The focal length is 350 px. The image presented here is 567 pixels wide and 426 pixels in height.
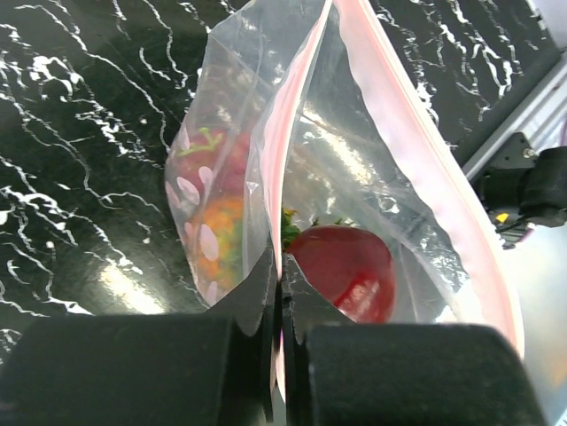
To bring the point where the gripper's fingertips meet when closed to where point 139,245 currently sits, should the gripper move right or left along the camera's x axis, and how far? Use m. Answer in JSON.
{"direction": "left", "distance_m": 0.153}

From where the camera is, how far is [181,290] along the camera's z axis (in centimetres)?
38.4

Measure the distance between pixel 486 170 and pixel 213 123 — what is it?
0.390 metres

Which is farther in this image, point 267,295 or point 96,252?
point 96,252

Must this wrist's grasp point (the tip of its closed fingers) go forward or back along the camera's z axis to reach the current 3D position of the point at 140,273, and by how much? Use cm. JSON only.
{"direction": "forward", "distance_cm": 22.0}

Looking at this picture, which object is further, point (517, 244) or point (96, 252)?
point (517, 244)

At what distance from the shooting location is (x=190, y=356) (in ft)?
0.106

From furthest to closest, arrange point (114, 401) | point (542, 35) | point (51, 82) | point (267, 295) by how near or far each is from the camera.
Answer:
point (542, 35)
point (51, 82)
point (267, 295)
point (114, 401)

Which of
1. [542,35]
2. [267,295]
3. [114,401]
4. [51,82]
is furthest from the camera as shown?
[542,35]

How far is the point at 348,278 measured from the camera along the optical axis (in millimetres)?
180

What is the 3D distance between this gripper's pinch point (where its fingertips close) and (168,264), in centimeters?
26.2

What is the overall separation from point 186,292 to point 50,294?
0.434 feet

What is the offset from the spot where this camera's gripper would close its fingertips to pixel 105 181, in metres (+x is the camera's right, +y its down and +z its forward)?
(-0.182, -0.055, 0.204)

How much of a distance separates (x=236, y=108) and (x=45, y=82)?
18.8 cm

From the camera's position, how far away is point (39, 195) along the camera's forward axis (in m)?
0.335

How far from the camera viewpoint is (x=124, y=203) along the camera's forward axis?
360 millimetres

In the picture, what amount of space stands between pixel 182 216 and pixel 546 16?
62.1cm

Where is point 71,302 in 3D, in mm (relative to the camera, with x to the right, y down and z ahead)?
(-219, 88, 350)

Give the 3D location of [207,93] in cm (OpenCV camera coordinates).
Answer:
(-8.6, -13.7, 38.5)

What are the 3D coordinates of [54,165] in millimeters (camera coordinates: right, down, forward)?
(-227, -50, 338)

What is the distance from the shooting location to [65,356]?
0.105 ft

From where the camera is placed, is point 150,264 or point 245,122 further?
point 245,122

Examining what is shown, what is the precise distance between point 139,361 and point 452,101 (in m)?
0.544

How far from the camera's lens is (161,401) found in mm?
30

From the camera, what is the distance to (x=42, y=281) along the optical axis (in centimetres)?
34.1

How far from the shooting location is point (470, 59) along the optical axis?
0.488 meters

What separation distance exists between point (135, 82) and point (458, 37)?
1.414 ft
